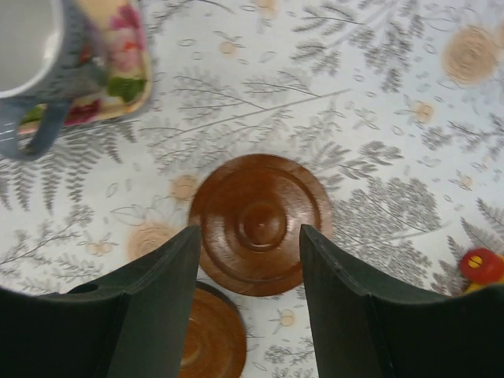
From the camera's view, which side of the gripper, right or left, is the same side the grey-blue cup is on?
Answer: left
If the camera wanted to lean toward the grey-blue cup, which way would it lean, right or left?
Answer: left
